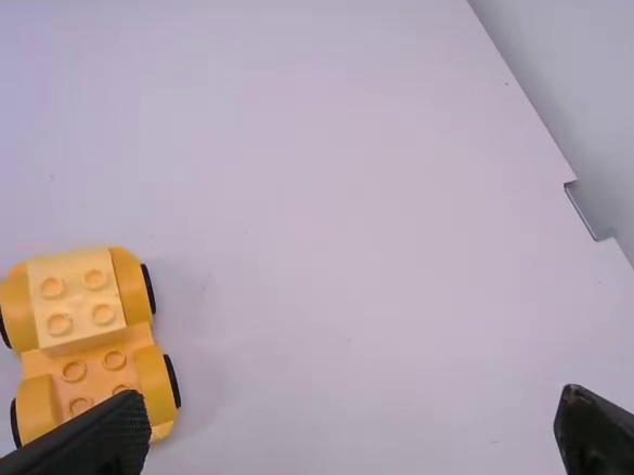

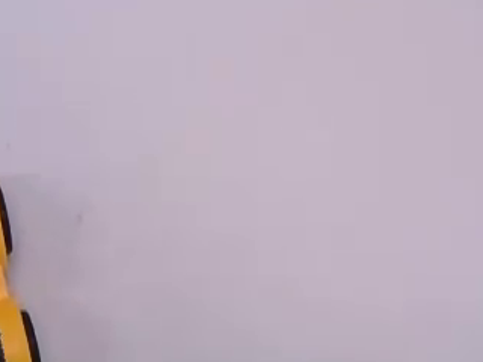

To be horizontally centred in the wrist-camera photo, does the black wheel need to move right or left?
right
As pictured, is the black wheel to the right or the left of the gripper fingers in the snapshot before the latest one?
left
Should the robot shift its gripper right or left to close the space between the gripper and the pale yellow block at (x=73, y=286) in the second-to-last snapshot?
left
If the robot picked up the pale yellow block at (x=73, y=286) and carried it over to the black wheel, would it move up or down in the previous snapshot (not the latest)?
down
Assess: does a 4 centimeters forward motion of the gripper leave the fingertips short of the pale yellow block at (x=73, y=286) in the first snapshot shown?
Yes
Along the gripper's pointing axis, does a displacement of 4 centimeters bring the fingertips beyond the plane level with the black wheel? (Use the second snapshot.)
No
